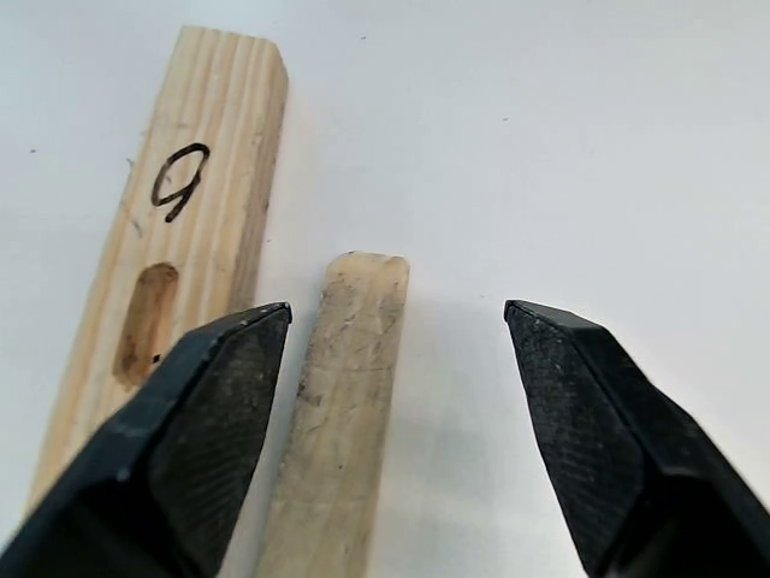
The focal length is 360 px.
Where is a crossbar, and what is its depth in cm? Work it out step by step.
Location: (348, 402)
Endpoints: (294, 411), (386, 427)
Apparent size = sqrt((386 - 294)^2 + (427 - 411)^2) = 93 px
Actual size: about 2.6 cm
Distance from the camera = focal length * actual size / apparent size = 360 * 2.6 / 93 = 10.1 cm
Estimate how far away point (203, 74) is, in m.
0.137
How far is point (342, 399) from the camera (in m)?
0.103
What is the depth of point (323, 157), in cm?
14.8
